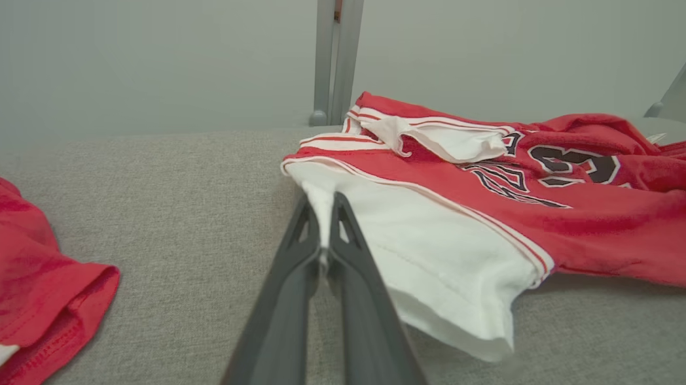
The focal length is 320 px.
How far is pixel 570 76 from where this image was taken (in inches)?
31.39

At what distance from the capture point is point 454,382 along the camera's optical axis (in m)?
0.161

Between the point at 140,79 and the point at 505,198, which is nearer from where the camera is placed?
the point at 505,198

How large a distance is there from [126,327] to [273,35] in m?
0.544

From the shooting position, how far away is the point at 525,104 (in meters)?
0.816

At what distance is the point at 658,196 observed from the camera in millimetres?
248

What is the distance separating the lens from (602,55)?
0.784 metres

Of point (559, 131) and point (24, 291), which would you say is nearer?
point (24, 291)

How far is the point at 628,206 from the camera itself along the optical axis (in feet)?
0.790

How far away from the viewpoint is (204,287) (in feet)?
0.595

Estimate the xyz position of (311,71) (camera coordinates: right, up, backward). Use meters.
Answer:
(-0.063, 0.242, -0.629)

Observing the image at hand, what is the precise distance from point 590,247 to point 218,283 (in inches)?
8.86

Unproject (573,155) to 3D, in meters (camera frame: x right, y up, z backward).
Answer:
(0.209, 0.033, -0.304)

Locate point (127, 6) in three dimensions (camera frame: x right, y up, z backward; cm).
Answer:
(-34.8, 30.2, -47.2)

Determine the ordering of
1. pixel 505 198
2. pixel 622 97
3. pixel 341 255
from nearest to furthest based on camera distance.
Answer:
pixel 341 255 → pixel 505 198 → pixel 622 97

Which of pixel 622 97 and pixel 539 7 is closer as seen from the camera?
pixel 539 7

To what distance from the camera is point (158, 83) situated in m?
0.559

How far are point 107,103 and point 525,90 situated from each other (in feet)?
2.976

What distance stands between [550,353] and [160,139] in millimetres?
371

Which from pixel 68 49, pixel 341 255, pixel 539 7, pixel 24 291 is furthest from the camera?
pixel 539 7

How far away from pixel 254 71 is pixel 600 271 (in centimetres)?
58.3

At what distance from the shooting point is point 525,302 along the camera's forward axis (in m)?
0.199

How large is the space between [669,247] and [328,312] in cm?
22.8
